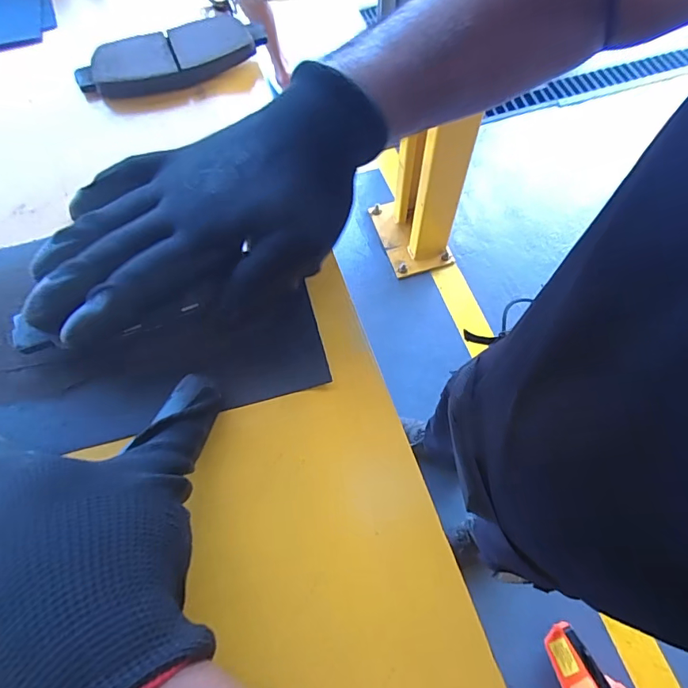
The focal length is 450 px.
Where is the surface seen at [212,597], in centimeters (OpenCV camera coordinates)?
(-5.2, 10.1, 17.6)

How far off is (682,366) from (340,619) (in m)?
0.19

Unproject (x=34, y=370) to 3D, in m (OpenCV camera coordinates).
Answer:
(-0.168, 0.015, 0.242)

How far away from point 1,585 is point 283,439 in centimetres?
11.8

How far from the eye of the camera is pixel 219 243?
0.23m

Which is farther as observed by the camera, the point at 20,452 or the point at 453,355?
the point at 453,355

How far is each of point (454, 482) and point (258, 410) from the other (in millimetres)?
1154

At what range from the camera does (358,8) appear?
2.39 metres

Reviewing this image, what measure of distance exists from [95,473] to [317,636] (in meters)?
0.11

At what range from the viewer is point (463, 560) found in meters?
1.24

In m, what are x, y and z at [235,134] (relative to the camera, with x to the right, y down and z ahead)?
(-0.059, -0.113, 0.245)

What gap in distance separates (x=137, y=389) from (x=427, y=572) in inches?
6.67

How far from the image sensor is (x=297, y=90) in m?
0.24

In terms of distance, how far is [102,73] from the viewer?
0.33 metres

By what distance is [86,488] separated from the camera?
15.5cm

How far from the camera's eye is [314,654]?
0.560 feet

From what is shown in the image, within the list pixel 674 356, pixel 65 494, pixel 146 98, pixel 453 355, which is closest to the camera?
pixel 65 494

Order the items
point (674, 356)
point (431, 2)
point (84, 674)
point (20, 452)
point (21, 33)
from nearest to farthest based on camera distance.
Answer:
point (84, 674) → point (20, 452) → point (674, 356) → point (431, 2) → point (21, 33)

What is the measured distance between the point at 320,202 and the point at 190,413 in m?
0.12

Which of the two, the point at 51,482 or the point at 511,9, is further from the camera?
the point at 511,9

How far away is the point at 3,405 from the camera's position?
0.769 ft

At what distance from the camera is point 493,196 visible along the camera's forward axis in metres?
1.78

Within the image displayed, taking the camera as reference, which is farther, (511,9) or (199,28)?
(199,28)
